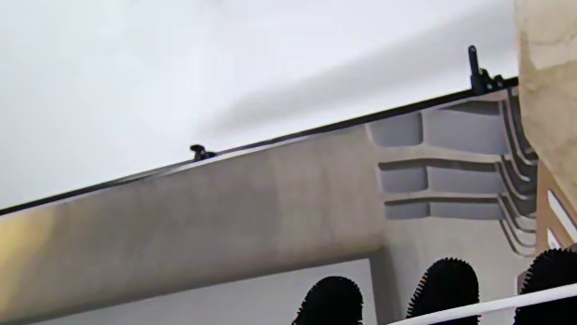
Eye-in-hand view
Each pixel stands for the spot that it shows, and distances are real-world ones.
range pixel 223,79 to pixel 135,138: 0.38 meters
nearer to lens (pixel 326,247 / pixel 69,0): pixel 326,247
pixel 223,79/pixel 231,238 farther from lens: pixel 223,79
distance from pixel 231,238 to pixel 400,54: 0.91 meters
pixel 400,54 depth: 1.56 meters
